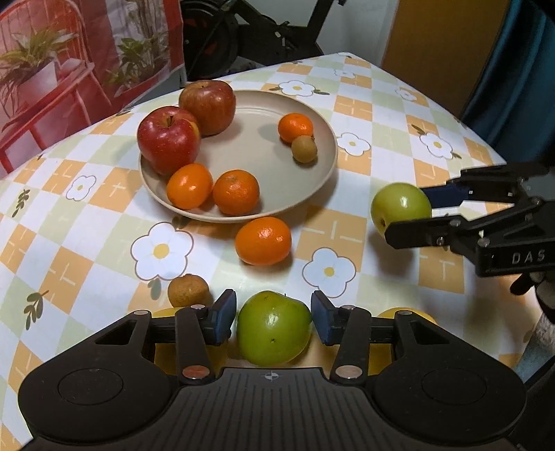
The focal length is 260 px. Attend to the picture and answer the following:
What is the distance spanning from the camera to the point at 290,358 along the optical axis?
0.137 metres

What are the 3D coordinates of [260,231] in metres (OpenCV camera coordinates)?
(-0.008, -0.002, 0.180)

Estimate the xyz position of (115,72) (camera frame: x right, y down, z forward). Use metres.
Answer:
(-0.567, -0.586, 0.673)

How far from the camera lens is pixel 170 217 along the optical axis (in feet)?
0.724

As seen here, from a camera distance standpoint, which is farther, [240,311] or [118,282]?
[118,282]

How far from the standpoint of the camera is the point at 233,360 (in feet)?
0.533

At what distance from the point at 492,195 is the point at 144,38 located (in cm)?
114.0

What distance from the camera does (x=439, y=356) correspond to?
2.30 inches

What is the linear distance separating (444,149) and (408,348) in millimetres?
342

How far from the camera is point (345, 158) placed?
0.875 ft

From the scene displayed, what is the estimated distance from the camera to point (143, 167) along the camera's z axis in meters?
0.219

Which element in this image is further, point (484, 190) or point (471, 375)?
point (484, 190)

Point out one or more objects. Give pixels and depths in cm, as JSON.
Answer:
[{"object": "beige plate", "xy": [264, 163], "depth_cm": 25.2}, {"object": "small brown fruit", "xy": [187, 290], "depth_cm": 16.3}, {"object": "green apple", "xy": [274, 328], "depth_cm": 13.3}, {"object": "kiwi", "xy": [304, 148], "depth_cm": 23.7}]

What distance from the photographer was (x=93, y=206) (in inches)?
8.81

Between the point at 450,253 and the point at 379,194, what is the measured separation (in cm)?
11.2

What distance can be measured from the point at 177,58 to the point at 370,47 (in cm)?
96.4

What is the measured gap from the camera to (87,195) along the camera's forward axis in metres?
0.232

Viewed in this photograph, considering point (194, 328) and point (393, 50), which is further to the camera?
point (393, 50)
